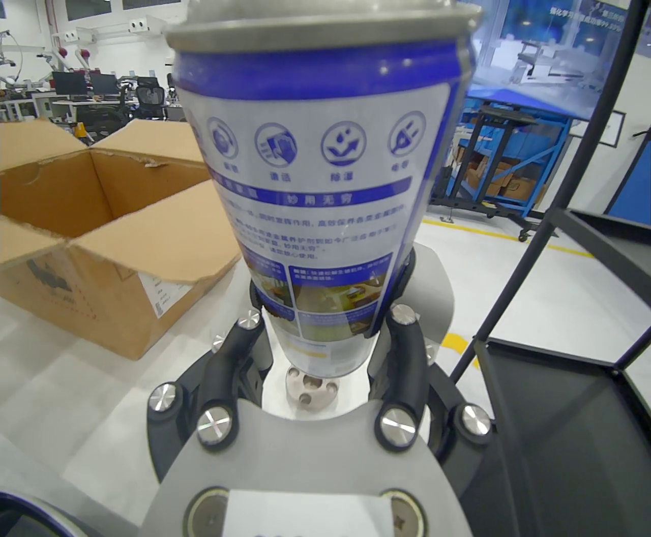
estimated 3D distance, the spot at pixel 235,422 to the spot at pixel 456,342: 132 cm
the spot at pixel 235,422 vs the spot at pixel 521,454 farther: the spot at pixel 521,454
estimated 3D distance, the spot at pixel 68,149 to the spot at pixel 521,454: 95 cm
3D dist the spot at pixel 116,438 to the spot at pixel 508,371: 71 cm
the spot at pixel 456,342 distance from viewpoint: 113 cm
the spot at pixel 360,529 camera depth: 4 cm
